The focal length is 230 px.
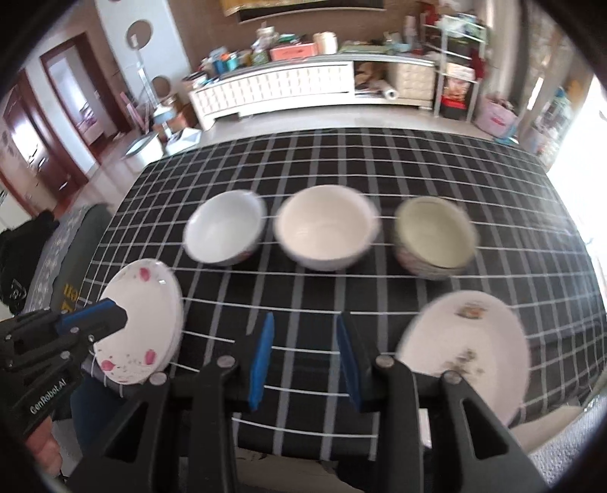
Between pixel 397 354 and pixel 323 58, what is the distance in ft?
5.042

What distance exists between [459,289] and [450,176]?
21.6cm

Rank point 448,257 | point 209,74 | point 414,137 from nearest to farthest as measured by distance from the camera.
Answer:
point 448,257 → point 414,137 → point 209,74

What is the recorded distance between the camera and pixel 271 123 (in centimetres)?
135.6

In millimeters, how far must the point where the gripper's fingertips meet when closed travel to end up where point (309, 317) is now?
125

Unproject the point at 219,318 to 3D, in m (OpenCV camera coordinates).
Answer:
(-0.103, 0.075, 0.260)

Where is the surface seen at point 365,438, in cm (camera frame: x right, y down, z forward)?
(5.9, 18.0, 17.1)

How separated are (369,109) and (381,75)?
1.059 feet

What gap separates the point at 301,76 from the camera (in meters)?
1.150

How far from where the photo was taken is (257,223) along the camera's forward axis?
27.7cm

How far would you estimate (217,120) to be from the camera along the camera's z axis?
5.053ft

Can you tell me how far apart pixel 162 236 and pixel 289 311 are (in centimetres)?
26.2

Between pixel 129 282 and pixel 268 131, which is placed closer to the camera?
pixel 129 282

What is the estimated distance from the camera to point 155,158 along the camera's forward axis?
51.30 inches

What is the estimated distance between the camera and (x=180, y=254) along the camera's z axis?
319mm

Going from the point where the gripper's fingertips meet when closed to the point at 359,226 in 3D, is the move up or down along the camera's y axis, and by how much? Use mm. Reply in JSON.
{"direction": "up", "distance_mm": 71}

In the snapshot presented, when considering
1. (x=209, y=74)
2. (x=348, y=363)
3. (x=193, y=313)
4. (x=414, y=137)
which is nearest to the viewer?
(x=348, y=363)

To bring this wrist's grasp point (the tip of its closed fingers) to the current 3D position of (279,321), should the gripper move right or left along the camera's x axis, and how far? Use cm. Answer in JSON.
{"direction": "left", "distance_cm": 3.0}

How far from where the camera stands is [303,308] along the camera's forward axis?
25.7 centimetres

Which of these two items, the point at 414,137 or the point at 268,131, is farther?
the point at 268,131

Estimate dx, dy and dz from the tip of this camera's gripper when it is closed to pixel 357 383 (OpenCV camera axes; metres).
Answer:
(0.017, 0.007, -0.060)

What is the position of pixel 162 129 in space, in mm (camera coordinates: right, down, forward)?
(-1074, -956, 1311)

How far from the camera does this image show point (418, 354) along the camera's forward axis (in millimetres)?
197

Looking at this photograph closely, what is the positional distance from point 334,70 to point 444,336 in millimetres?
1535

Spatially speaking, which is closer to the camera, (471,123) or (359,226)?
(359,226)

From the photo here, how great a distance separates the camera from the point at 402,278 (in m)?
0.258

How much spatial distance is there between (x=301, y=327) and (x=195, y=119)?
200.1cm
